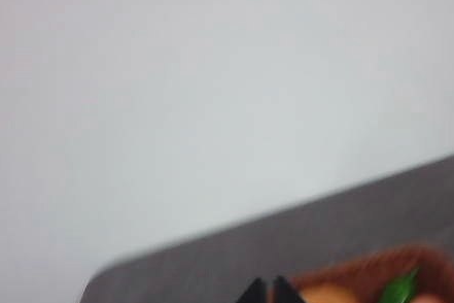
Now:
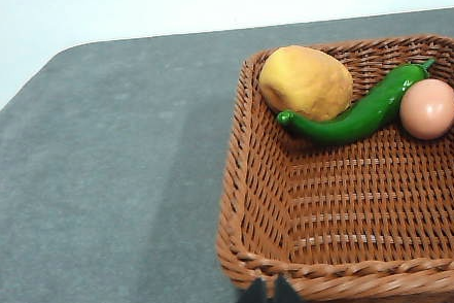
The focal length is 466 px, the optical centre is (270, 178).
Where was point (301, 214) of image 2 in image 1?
out of view
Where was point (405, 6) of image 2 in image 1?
[377, 174]
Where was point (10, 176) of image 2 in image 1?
out of view
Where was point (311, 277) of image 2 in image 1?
out of view
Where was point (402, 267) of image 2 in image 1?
out of view
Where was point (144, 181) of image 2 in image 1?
out of view
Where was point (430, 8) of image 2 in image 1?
[399, 171]
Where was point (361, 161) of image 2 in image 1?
out of view
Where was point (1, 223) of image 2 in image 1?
out of view
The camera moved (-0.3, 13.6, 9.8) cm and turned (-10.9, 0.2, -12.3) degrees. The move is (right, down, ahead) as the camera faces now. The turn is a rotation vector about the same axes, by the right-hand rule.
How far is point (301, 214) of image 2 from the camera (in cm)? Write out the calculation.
Match in image 1: out of view, so can't triangulate
Depth by eye ~ 31.6 cm
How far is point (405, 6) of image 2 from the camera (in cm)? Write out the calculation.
Match in image 1: (377, 174)
Lens distortion: small
Corrected for the turn = (377, 174) rotated by (10.9, -0.2, 12.3) degrees = (385, 108)
Shift in y = 108 - 6 = 102 px
Pixels from centre = 108 - 178 = -70 px
Depth = (focal length * move down - pixels from centre * move ahead) / shift = (466 * 13.6 - (-70) * 9.8) / 102 = (6337.6 - (-686)) / 102 = 7023.6 / 102 = 68.9 cm
